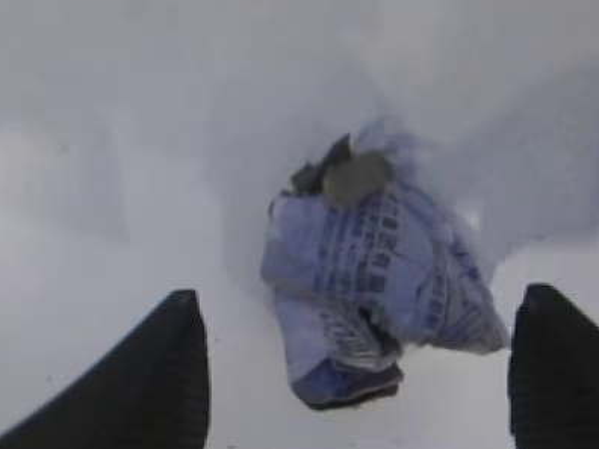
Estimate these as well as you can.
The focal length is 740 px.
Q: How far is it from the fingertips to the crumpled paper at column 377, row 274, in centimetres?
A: The fingertips are 0.7 centimetres from the crumpled paper at column 377, row 274.
